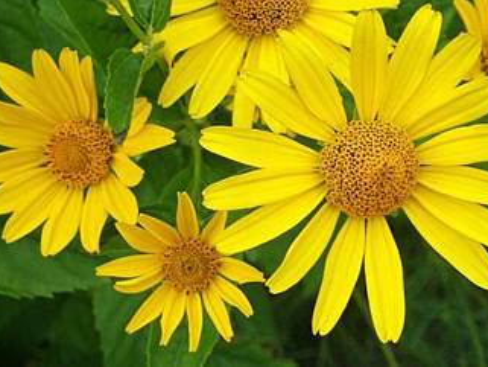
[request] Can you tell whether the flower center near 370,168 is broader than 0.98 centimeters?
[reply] Yep.
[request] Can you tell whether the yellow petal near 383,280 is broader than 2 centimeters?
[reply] Nope.
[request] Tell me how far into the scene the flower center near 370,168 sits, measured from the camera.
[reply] 31.8 centimeters.
